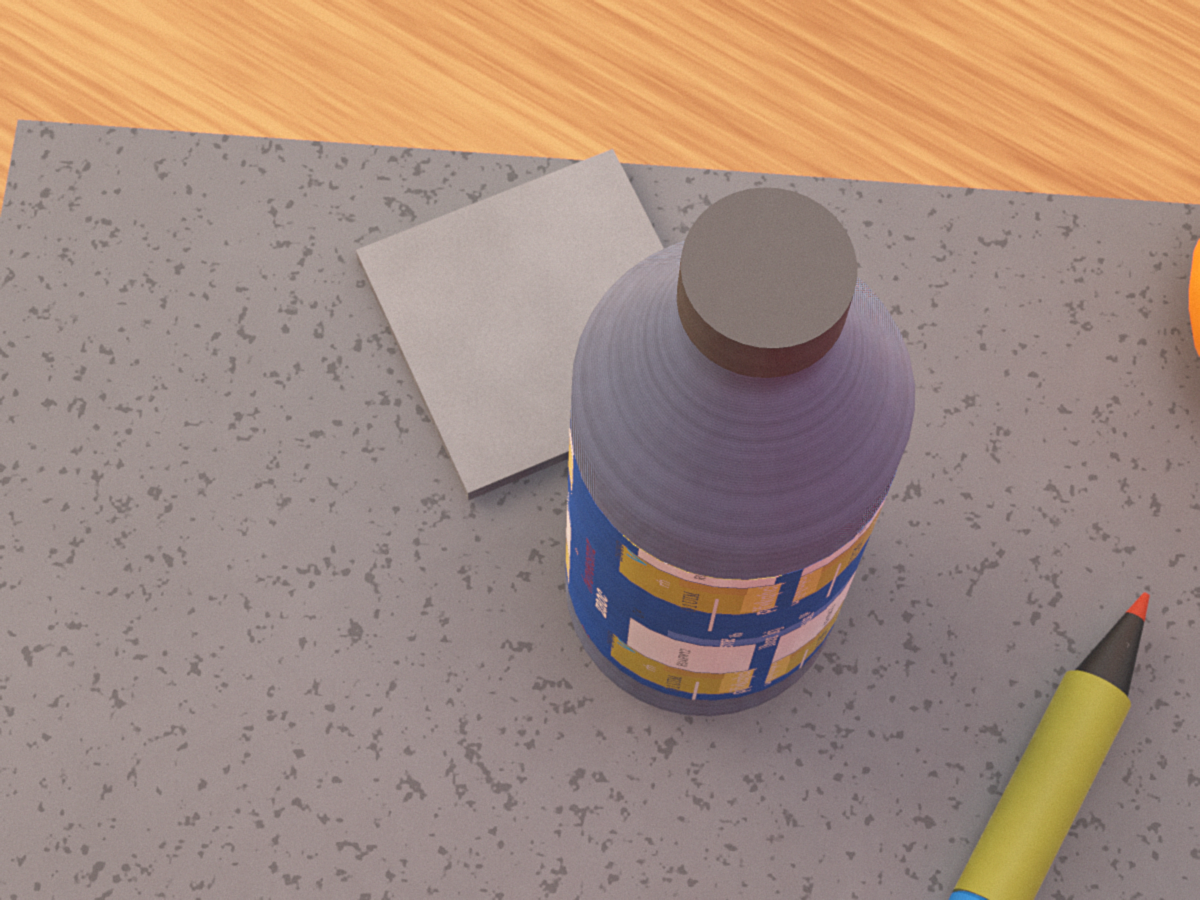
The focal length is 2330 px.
**Question:** the tile at pixel (x=507, y=311) vs the bottle at pixel (x=730, y=454), which is further away
A: the tile B: the bottle
**Answer:** A

**Question:** Can you tell how far pixel (x=649, y=448) is from the camera?
A: 426 mm B: 901 mm C: 202 mm
**Answer:** A

**Question:** Guess how far pixel (x=610, y=219) is from the lens.
A: 285 mm B: 588 mm C: 138 mm
**Answer:** B

**Question:** Depth estimate for pixel (x=699, y=498), please.
A: 427 mm B: 292 mm C: 200 mm D: 624 mm
**Answer:** A

**Question:** Estimate the distance from the camera to pixel (x=689, y=713).
A: 312 mm B: 547 mm C: 956 mm D: 179 mm
**Answer:** B

**Question:** Not the pixel distance, the real one: how far is the bottle at pixel (x=730, y=454) from the tile at pixel (x=507, y=311)?
A: 627 mm B: 326 mm C: 170 mm D: 88 mm
**Answer:** C

